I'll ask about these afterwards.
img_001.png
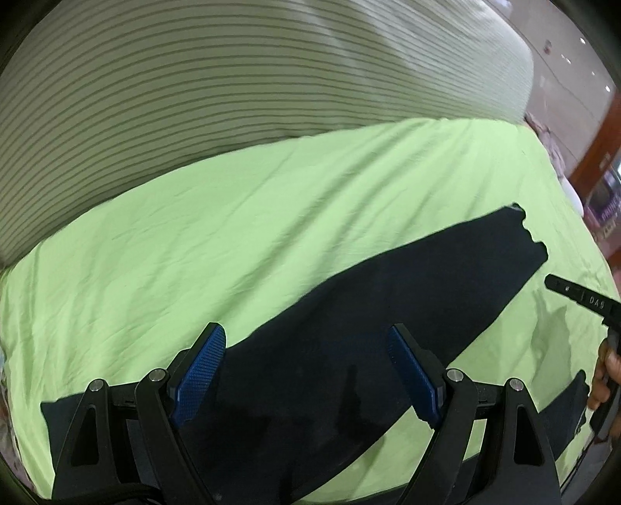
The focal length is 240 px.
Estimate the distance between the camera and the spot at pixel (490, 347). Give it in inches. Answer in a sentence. The distance between the camera and the spot at pixel (490, 347) comes out to 7.3 in.
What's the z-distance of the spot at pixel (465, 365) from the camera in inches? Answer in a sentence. The estimated depth of the spot at pixel (465, 365) from the camera is 7.0 in.
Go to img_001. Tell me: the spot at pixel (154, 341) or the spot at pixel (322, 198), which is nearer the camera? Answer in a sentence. Comparing the spot at pixel (154, 341) and the spot at pixel (322, 198), the smaller distance from the camera belongs to the spot at pixel (154, 341).
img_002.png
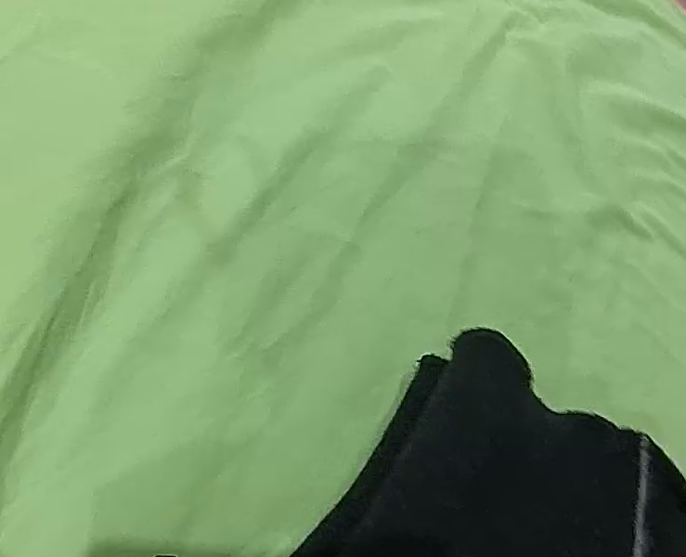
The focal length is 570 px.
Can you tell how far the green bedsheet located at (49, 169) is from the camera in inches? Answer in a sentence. The picture puts the green bedsheet located at (49, 169) at a depth of 6.9 in.
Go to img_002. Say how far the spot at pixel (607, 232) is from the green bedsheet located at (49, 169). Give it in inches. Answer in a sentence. Measured in 3D, the distance from the spot at pixel (607, 232) to the green bedsheet located at (49, 169) is 9.3 in.
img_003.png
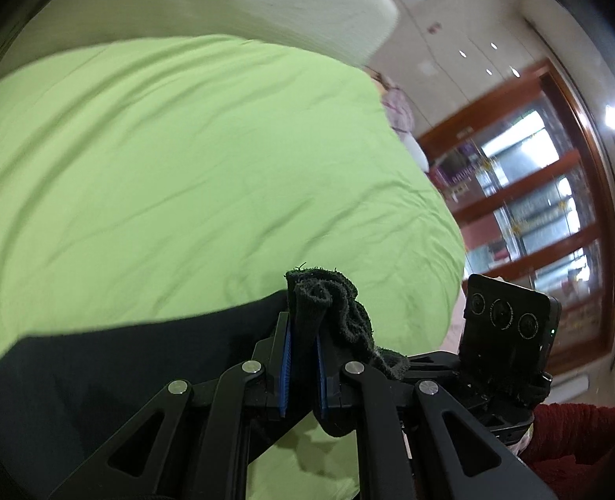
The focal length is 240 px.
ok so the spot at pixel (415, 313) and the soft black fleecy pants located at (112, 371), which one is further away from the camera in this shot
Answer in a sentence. Looking at the spot at pixel (415, 313) and the soft black fleecy pants located at (112, 371), the one further back is the spot at pixel (415, 313).
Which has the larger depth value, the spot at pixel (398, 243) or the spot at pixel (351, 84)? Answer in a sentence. Comparing how far the spot at pixel (398, 243) and the spot at pixel (351, 84) are from the camera, the farther is the spot at pixel (351, 84).
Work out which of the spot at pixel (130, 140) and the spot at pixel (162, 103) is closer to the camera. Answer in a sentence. Between the spot at pixel (130, 140) and the spot at pixel (162, 103), the lens is nearest to the spot at pixel (130, 140).
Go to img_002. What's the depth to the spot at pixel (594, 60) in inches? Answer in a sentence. The spot at pixel (594, 60) has a depth from the camera of 12.4 in.
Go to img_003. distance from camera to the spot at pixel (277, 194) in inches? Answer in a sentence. The estimated depth of the spot at pixel (277, 194) from the camera is 11.4 in.
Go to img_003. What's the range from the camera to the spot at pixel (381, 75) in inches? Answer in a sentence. From the look of it, the spot at pixel (381, 75) is 50.2 in from the camera.
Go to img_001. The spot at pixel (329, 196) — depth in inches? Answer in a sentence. The picture puts the spot at pixel (329, 196) at a depth of 9.4 in.
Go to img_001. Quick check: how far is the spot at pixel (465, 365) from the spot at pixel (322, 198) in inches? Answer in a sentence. The direct distance between the spot at pixel (465, 365) and the spot at pixel (322, 198) works out to 8.8 in.
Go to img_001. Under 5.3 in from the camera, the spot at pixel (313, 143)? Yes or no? No
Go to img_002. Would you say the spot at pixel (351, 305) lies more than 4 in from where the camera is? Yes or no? Yes
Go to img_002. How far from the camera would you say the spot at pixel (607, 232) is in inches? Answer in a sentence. The spot at pixel (607, 232) lies at roughly 9.9 in from the camera.
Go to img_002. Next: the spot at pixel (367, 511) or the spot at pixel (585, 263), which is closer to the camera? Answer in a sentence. For the spot at pixel (367, 511) versus the spot at pixel (585, 263), closer to the camera is the spot at pixel (367, 511).
